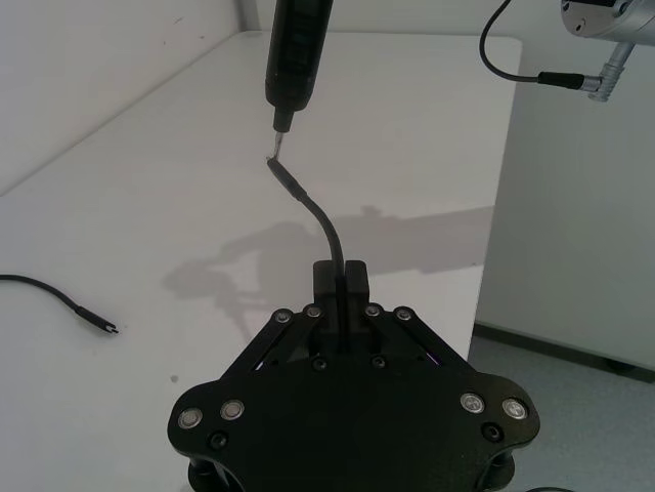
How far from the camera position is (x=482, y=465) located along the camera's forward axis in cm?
8.8

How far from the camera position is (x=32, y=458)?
0.236 m

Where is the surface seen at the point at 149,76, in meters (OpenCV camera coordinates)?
(-0.279, -0.270, 0.631)

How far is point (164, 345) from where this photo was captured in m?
0.287

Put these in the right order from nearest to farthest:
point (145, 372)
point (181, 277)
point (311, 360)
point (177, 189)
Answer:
point (311, 360) < point (145, 372) < point (181, 277) < point (177, 189)

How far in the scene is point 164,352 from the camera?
0.930 feet

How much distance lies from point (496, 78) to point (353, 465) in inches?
24.10

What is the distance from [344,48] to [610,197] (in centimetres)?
56.1

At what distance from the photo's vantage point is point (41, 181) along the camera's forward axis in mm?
457

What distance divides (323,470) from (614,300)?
1004 mm

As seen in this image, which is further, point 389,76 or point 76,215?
point 389,76

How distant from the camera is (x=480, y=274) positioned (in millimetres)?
314

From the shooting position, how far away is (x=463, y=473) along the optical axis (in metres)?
0.086

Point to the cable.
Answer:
(319, 217)

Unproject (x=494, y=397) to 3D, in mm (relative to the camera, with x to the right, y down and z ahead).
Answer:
(43, 39, 103)

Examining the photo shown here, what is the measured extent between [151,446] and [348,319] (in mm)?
167

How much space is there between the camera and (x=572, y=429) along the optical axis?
0.913 metres

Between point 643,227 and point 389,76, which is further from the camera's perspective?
point 643,227
